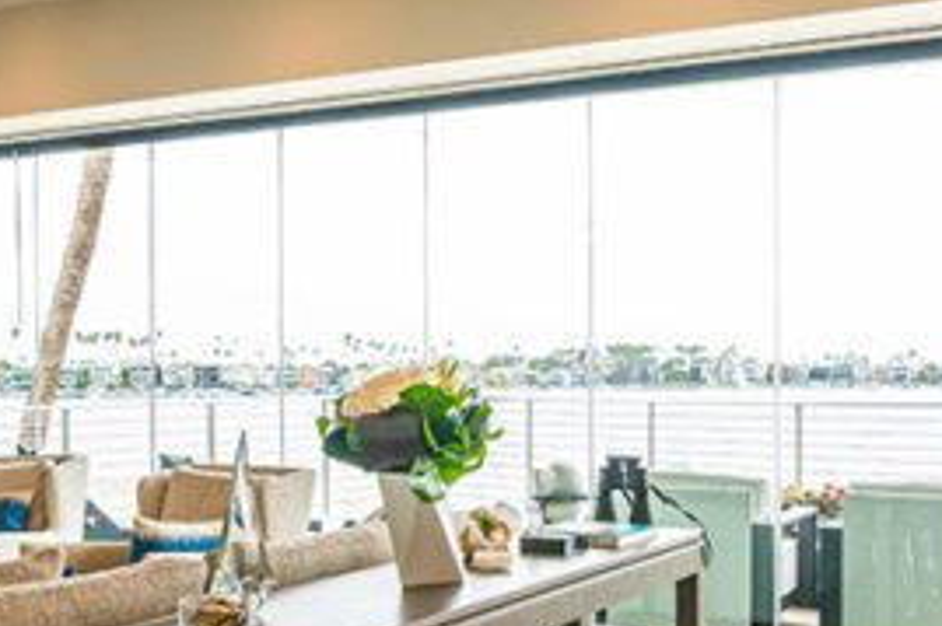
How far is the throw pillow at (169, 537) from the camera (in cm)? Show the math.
Edge pixels: (130, 541), (221, 537)
Actual size ≈ 38.6 cm
Apparent size = √((221 - 130)² + (541 - 537)²) = 91 px
Focal length ≈ 1210 px
Depth = focal length · actual size / apparent size = 1210 · 38.6 / 91 = 513.3 cm
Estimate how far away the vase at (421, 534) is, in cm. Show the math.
Edge pixels: (399, 475), (429, 591)
Actual size ≈ 29.0 cm
Apparent size = √((429 - 399)² + (591 - 475)²) = 120 px
Depth = focal length · actual size / apparent size = 1210 · 29.0 / 120 = 292.4 cm
